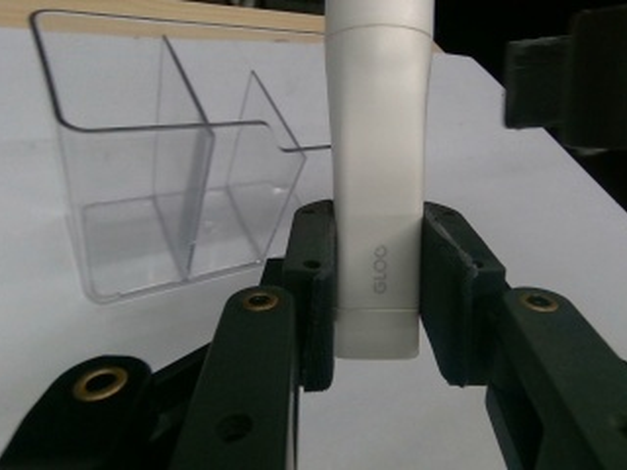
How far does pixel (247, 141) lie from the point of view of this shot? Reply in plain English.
Its depth is about 6.1 in.
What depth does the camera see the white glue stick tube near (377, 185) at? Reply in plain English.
The camera is 3.3 in from the white glue stick tube near (377, 185).
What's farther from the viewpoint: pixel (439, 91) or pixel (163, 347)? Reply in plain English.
Pixel (439, 91).
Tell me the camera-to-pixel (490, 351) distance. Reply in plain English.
Its depth is about 2.7 in.
